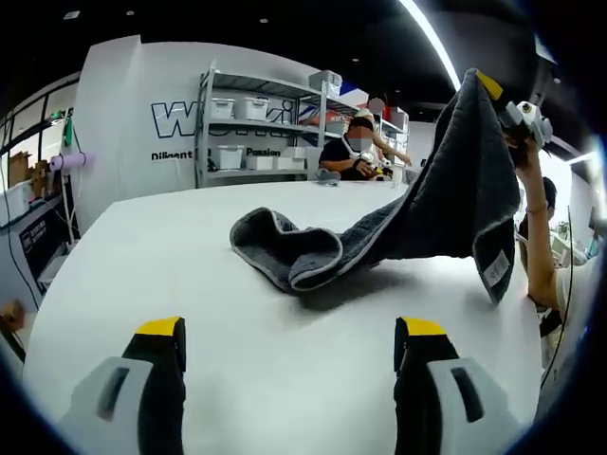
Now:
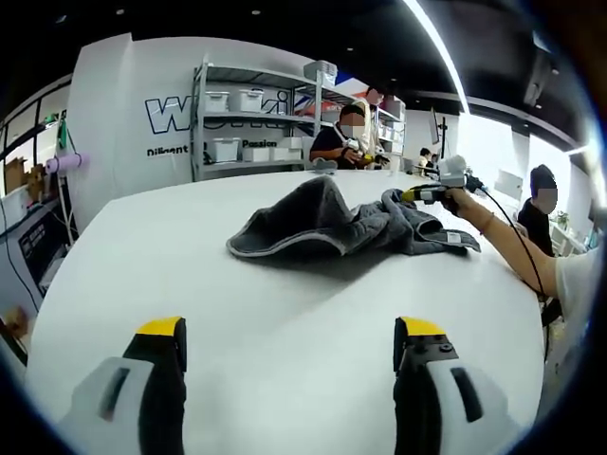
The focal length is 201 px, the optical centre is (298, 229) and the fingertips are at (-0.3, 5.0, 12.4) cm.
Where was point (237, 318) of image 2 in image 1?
[239, 321]
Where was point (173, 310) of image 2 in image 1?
[173, 311]
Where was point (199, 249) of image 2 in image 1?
[202, 253]
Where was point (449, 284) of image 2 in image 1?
[450, 292]
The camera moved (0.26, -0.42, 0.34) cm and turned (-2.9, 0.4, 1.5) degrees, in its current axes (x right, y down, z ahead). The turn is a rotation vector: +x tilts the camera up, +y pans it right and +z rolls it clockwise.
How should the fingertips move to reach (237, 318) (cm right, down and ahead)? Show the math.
Match in image 1: (239, 321)
Lens distortion: too large to triangulate
Depth ≈ 18.0 cm
Right of the camera ≈ -6.1 cm
Down from the camera ≈ 9.0 cm
Offset = (right, down, depth) - fingertips = (-6.1, 9.0, 18.0) - (-0.3, 5.0, 12.4) = (-5.8, 4.0, 5.6) cm
Would the fingertips close on that exact spot? no
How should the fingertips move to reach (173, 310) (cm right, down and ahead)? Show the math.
Match in image 1: (173, 311)
Lens distortion: too large to triangulate
Depth ≈ 17.5 cm
Right of the camera ≈ -13.8 cm
Down from the camera ≈ 8.9 cm
Offset = (right, down, depth) - fingertips = (-13.8, 8.9, 17.5) - (-0.3, 5.0, 12.4) = (-13.5, 3.9, 5.1) cm
Would the fingertips close on that exact spot? no
